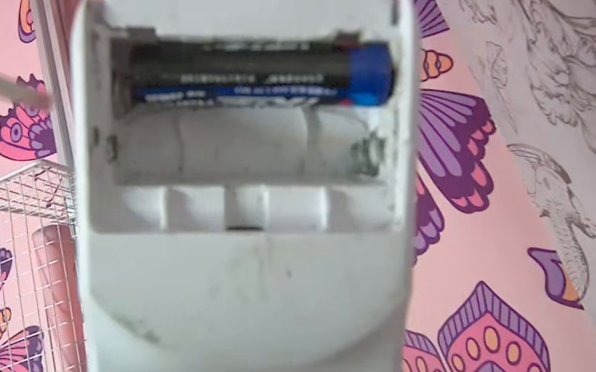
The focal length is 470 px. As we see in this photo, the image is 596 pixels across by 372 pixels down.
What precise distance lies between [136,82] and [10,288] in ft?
1.887

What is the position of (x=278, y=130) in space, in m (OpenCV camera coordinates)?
(-0.004, -0.009, 0.083)

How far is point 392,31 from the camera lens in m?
0.076

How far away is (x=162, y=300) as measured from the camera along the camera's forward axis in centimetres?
7.6

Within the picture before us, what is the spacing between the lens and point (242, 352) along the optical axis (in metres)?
0.079

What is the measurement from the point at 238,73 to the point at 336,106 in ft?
0.058

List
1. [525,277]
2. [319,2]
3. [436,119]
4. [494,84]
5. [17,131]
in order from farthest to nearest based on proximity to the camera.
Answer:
[17,131] → [436,119] → [525,277] → [494,84] → [319,2]

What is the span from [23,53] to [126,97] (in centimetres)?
62.2

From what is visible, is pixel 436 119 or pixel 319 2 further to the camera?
pixel 436 119

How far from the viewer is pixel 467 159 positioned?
431 millimetres

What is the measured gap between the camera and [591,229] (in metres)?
0.291

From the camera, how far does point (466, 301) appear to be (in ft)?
1.369

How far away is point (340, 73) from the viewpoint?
0.077m

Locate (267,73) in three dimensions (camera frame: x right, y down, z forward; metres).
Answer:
(-0.006, -0.017, 0.076)

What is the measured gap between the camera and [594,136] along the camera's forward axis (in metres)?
0.240

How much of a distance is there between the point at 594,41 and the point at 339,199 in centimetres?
18.0

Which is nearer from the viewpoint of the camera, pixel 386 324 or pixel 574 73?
pixel 386 324

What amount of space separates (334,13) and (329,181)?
26mm

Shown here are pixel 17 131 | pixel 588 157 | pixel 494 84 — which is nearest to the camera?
pixel 588 157

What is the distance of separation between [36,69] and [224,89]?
0.605 m

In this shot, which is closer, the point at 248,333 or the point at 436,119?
the point at 248,333

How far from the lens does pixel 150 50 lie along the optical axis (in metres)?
0.074

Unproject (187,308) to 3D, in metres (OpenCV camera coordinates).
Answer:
(-0.018, 0.018, 0.076)
